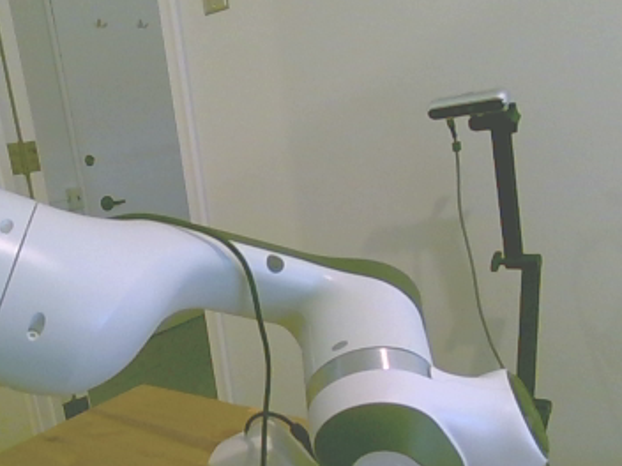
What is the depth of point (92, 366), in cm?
39.0
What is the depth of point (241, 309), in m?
0.525
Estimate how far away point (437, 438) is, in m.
0.453
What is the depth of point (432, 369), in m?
0.479
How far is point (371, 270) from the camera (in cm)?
53.1
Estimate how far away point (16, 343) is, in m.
0.367
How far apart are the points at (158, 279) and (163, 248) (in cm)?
2.8
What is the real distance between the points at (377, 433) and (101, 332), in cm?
18.5
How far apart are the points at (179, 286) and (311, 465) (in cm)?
21.9
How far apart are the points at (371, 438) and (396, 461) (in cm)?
2.5
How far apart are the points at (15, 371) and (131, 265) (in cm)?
8.6
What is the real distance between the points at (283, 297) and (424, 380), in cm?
12.0
